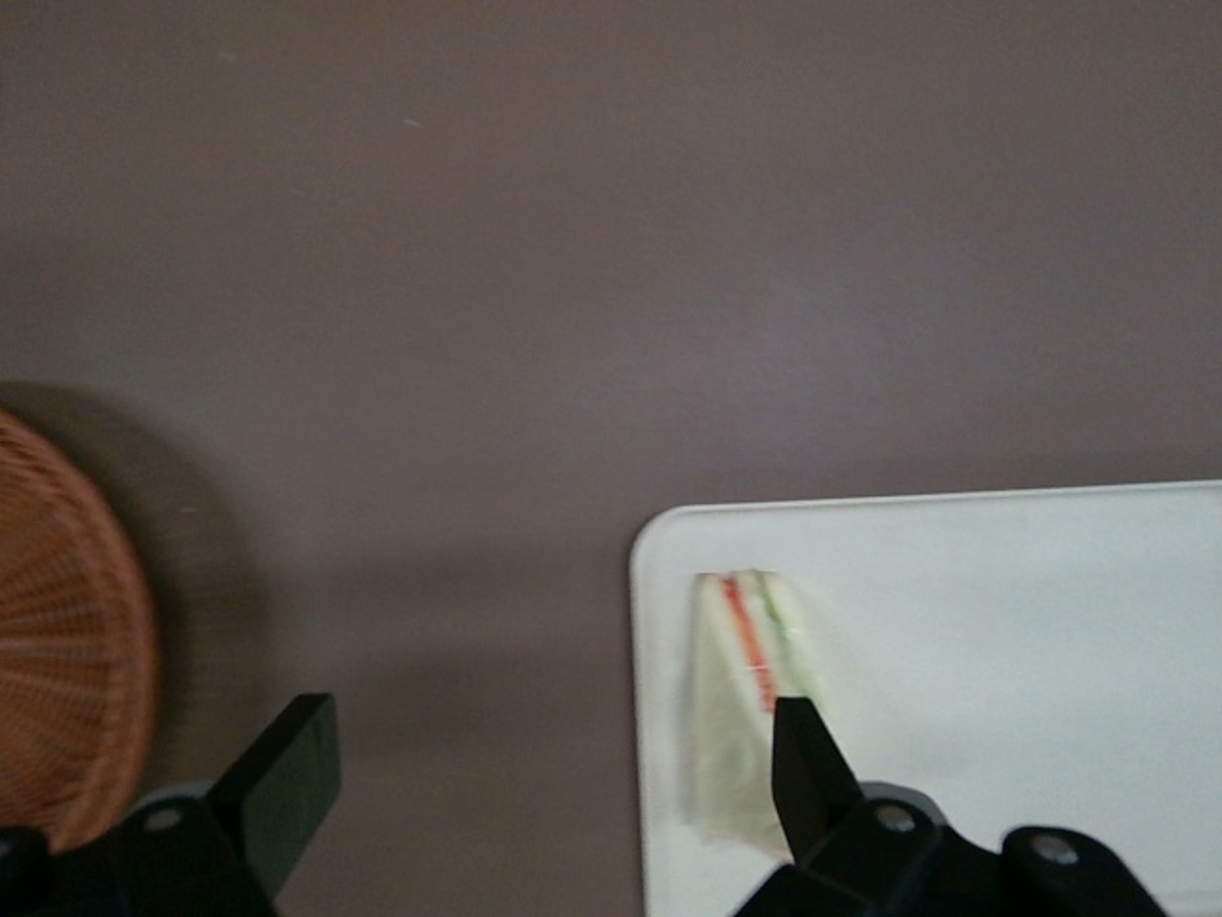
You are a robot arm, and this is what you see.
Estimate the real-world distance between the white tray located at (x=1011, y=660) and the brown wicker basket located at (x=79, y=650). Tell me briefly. Somewhere around 52.2 cm.
